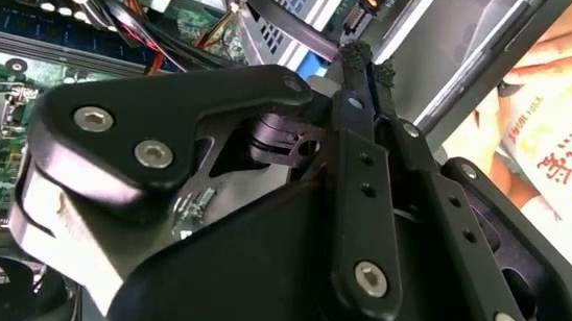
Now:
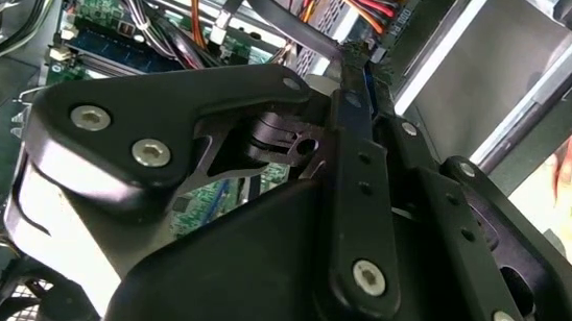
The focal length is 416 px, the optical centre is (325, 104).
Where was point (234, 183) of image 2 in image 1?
hidden
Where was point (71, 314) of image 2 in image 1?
[14, 318]
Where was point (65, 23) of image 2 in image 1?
out of view
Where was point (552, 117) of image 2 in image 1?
[496, 63]
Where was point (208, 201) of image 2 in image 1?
hidden
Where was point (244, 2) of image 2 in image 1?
out of view
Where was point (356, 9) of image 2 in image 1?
out of view
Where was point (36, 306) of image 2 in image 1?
out of view
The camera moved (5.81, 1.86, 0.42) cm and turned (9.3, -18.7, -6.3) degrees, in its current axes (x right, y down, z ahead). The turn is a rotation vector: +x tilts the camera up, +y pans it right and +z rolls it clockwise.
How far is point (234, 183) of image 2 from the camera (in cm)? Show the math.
Same point in image 1: hidden, so can't triangulate
Depth ≈ 34.8 cm
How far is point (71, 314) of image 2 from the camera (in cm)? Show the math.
Same point in image 1: (14, 318)
Lens distortion: small
With the camera's turn undone = (14, 318) rotated by (-9.3, 18.7, 6.3) degrees = (151, 337)
Shift in x = 151 - 71 = 80 px
Pixels from centre = 151 - 325 = -174 px
Depth = (focal length * move right - pixels from centre * move ahead) / shift = (416 * 5.81 - (-174) * 0.42) / 80 = (2416.96 - (-73.08)) / 80 = 2490.04 / 80 = 31.1 cm
